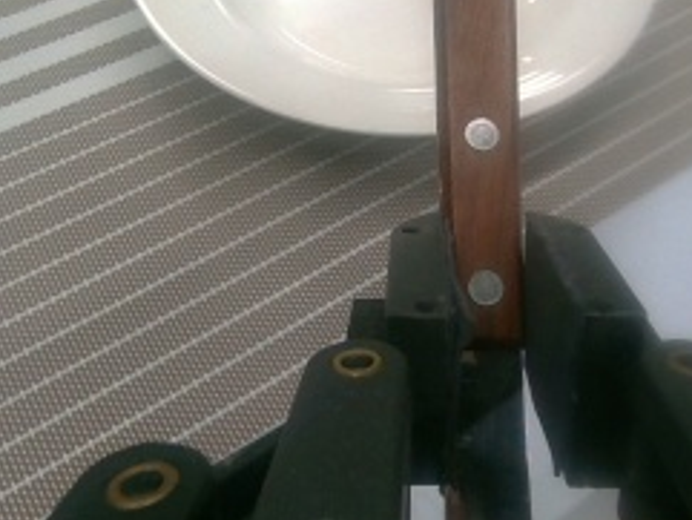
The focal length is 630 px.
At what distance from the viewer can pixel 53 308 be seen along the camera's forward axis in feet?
0.72

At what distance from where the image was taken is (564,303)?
7.9cm

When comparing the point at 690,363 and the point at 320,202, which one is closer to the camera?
the point at 690,363

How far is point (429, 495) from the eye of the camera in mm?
187

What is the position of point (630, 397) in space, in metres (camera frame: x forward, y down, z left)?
(0.074, 0.017, -0.035)

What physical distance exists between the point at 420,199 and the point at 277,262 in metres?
0.06

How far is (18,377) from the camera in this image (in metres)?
0.21

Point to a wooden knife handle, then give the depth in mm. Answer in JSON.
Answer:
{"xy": [475, 130], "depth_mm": 99}

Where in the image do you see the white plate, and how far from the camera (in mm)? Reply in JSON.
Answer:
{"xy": [288, 24], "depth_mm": 261}

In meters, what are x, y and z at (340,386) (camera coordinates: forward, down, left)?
(0.070, 0.014, 0.000)

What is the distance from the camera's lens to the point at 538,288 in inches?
3.57

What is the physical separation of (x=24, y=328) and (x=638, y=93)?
0.822 ft

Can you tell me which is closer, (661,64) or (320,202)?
(320,202)

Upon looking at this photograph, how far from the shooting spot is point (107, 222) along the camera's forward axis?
234mm

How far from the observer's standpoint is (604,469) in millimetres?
78

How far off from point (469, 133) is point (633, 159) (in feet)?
0.56

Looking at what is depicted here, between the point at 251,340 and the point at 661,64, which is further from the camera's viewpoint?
the point at 661,64

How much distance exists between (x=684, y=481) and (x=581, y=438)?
0.02m

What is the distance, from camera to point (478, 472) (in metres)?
0.09
